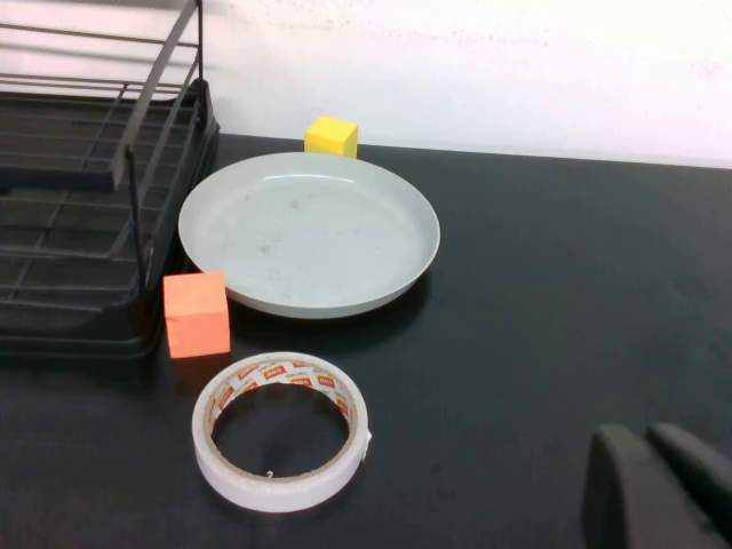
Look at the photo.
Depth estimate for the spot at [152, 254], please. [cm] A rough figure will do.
47 cm.
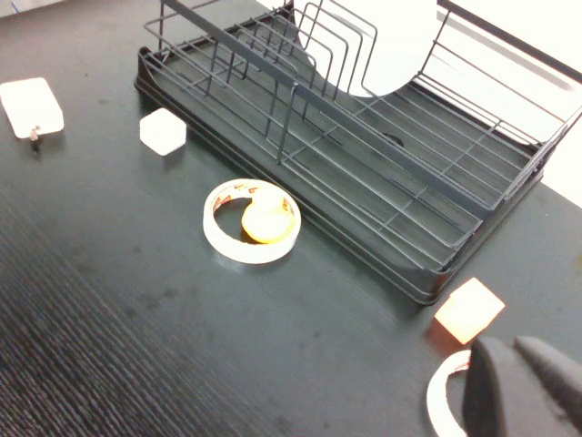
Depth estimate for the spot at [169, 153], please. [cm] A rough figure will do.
59 cm.
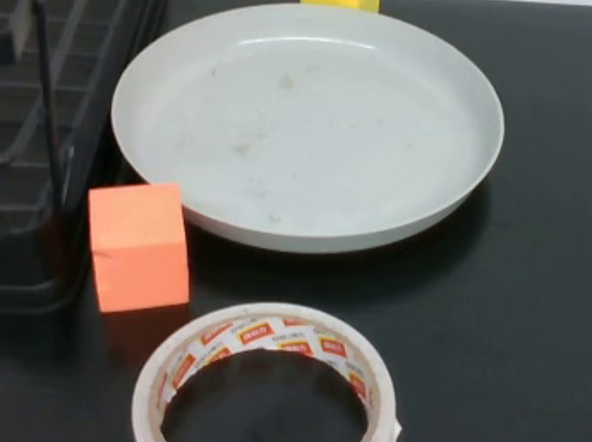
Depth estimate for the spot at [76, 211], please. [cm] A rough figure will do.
48 cm.
